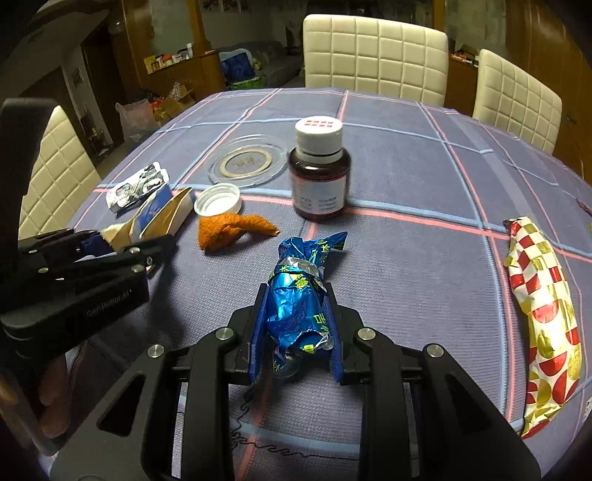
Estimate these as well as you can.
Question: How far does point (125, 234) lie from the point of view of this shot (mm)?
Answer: 144 mm

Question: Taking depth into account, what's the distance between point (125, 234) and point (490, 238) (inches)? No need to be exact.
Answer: 12 in

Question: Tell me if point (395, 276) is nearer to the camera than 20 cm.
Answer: yes

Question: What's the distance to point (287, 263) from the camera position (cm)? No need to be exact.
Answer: 11 cm

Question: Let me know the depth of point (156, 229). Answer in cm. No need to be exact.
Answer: 15 cm

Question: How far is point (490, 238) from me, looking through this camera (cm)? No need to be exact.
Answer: 15 cm

